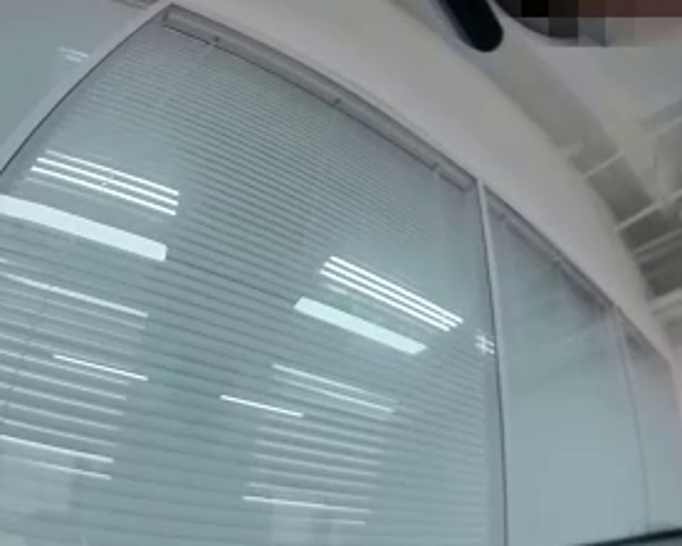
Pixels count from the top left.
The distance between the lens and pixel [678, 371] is 271 centimetres.
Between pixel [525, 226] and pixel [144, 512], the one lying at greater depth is pixel [525, 226].
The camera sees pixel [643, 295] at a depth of 282 centimetres.
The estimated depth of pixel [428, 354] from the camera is 93 centimetres.
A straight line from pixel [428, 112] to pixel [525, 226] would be 68 centimetres long.
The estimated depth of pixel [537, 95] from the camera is 266 centimetres.
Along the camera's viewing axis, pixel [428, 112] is 173 centimetres out.
